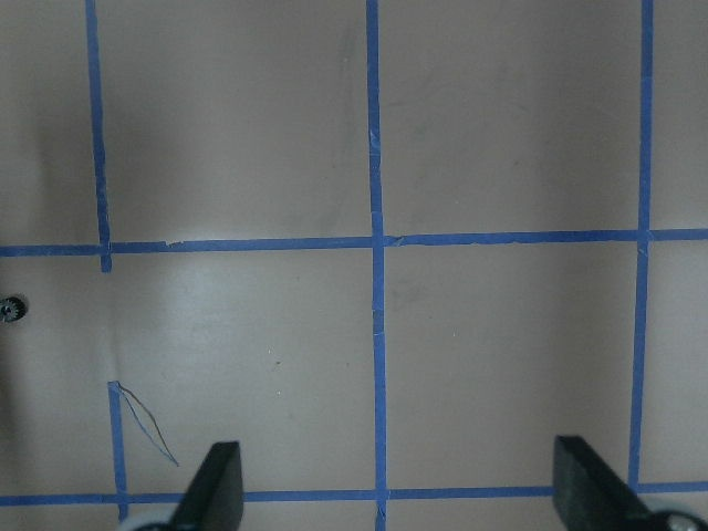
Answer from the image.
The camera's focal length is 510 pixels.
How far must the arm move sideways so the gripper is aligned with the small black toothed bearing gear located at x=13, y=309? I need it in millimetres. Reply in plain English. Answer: With respect to the gripper tips, the lateral displacement of the small black toothed bearing gear located at x=13, y=309 is 323mm left.
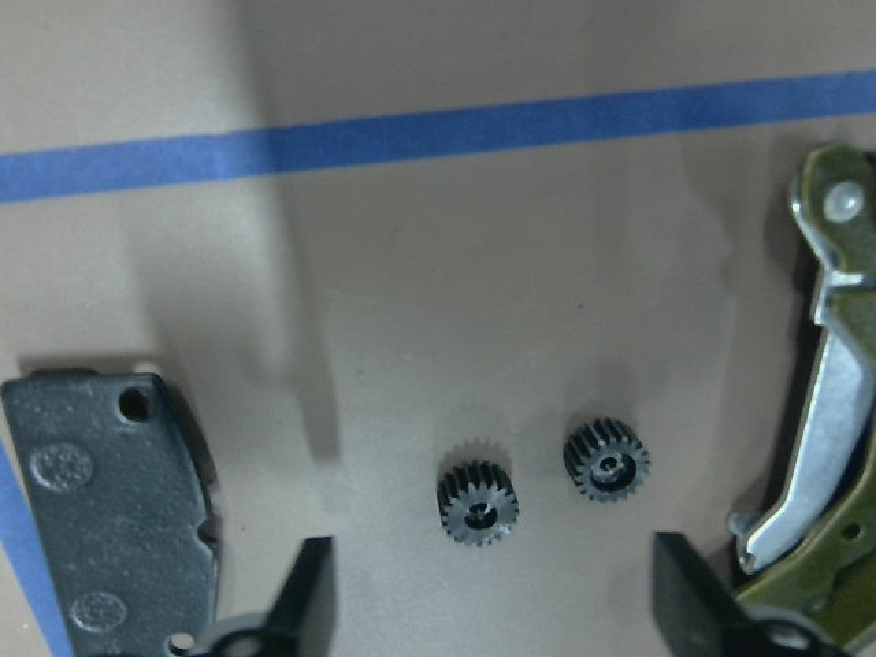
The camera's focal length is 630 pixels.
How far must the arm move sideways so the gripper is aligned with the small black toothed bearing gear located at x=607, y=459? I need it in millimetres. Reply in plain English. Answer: With respect to the gripper tips, the lateral displacement of the small black toothed bearing gear located at x=607, y=459 is 33mm right.
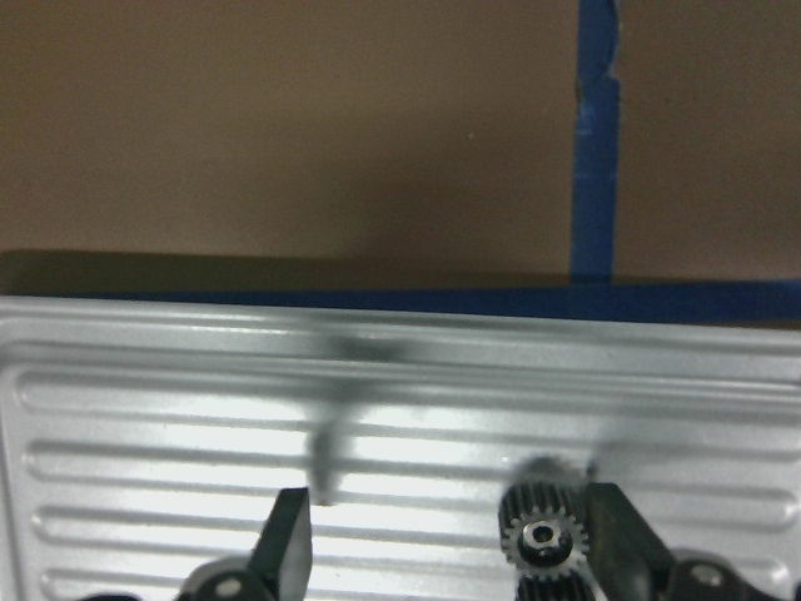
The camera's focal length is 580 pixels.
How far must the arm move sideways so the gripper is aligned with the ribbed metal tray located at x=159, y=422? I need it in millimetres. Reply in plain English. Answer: With respect to the gripper tips, the lateral displacement of the ribbed metal tray located at x=159, y=422 is 77mm left.
